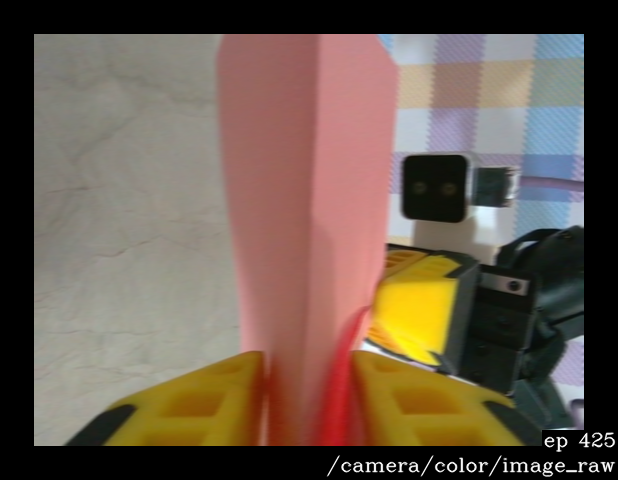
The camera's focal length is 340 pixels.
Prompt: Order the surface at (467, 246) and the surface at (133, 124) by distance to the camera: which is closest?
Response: The surface at (467, 246)

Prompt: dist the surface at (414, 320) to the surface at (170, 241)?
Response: 0.233 m

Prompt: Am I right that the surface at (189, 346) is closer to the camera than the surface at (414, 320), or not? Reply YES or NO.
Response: NO

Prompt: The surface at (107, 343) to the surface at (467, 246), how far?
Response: 0.256 m

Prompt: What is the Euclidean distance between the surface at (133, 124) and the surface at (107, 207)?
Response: 0.066 m

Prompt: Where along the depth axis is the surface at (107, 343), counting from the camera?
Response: 0.242 m

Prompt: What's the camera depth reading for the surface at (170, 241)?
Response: 0.302 m

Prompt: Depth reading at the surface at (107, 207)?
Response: 0.232 m

